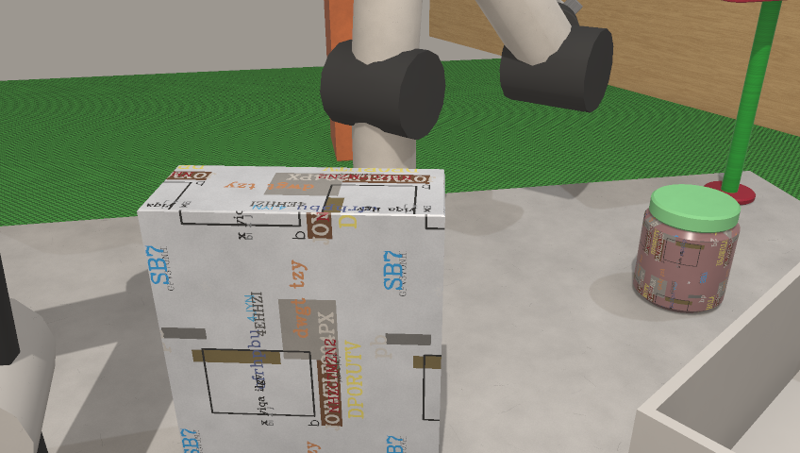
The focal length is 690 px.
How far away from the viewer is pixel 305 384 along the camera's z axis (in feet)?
1.294

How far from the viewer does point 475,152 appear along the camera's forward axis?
323.8 centimetres

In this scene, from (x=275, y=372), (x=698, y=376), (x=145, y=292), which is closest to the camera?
(x=698, y=376)

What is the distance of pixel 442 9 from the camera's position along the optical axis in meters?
5.433

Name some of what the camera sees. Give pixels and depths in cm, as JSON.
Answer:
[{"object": "jar", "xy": [687, 247], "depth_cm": 57.6}]

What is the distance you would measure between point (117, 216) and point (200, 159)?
0.628m

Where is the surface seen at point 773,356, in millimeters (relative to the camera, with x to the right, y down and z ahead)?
(245, 85, 455)

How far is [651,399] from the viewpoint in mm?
329

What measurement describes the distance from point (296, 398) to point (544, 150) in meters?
2.987

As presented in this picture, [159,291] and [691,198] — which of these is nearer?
[159,291]

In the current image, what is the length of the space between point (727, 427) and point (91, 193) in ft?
9.248

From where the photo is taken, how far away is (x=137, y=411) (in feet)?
1.638

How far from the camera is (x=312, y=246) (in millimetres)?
354

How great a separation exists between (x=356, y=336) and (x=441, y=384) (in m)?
0.168

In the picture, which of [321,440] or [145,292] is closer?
[321,440]

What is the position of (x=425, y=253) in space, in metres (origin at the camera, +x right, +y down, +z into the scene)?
(0.013, 0.014, 0.352)

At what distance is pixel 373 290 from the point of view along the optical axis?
1.193 feet

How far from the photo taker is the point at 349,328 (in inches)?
14.78
